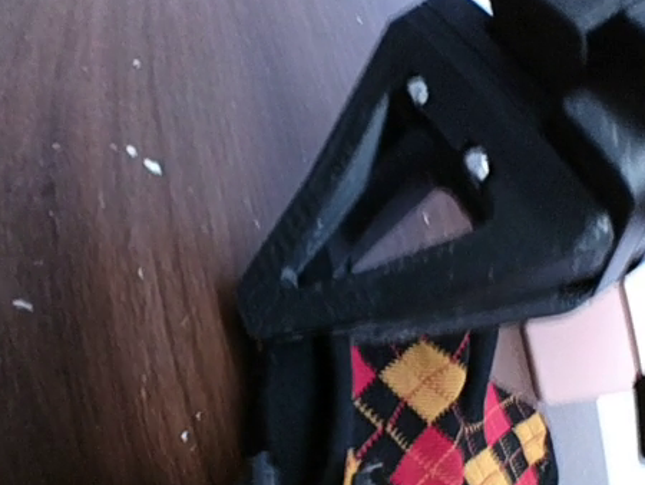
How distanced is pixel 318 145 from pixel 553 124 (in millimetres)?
123

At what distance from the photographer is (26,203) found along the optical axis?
9.0cm

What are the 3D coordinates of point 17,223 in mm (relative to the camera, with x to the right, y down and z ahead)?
(-63, -3, 88)

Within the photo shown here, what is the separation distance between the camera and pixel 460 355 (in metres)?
0.21

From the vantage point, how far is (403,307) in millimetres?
92

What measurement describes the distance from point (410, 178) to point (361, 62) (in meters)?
0.14

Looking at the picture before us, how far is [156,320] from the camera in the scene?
0.11 metres

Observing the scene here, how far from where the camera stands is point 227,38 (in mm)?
161

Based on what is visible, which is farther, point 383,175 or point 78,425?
point 383,175

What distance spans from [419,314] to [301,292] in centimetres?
2.7

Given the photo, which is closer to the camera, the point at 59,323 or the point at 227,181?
the point at 59,323

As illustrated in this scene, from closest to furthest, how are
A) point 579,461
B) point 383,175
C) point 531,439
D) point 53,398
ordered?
point 53,398 → point 383,175 → point 531,439 → point 579,461

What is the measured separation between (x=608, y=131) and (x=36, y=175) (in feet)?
0.36

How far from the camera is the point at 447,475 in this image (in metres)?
0.18

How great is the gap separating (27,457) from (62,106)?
0.08m

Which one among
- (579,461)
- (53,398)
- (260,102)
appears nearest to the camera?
(53,398)

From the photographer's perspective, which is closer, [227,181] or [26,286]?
[26,286]

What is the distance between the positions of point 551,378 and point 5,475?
0.34 m

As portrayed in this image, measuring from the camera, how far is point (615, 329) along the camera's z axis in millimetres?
282

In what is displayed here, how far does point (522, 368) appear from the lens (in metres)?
0.31

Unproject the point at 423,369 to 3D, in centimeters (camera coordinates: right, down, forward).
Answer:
(4.1, 5.1, 18.9)

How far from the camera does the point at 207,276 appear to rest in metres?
0.13

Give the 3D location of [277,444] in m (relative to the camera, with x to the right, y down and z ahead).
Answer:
(-0.011, 0.051, 0.116)
